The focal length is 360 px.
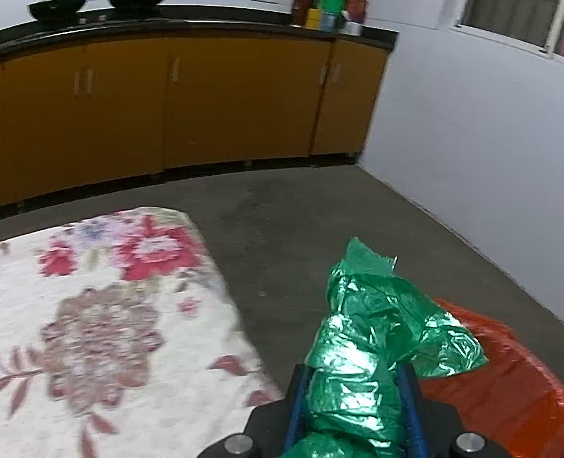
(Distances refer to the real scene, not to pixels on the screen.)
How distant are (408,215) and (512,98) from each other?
0.771 metres

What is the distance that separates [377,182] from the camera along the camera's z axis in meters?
2.024

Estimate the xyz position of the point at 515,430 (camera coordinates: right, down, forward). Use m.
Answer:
(0.265, 0.230, 0.306)

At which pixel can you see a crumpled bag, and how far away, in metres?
(357,404), 0.085 metres

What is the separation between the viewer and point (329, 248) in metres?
1.379

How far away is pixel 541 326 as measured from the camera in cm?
108.4

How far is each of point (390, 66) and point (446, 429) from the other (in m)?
2.095

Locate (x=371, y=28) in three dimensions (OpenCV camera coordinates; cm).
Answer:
(46.0, -122.1, 189.3)

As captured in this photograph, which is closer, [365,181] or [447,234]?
[447,234]

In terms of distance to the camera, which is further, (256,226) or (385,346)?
(256,226)

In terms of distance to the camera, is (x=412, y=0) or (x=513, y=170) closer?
(x=513, y=170)

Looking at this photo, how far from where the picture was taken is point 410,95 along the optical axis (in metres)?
1.753

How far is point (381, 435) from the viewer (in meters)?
0.077

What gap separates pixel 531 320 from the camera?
111.4 cm

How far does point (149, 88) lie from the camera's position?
4.680 feet

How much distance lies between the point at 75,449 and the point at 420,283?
49.27 inches

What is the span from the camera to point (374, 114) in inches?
79.51

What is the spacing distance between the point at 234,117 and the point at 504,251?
1387mm
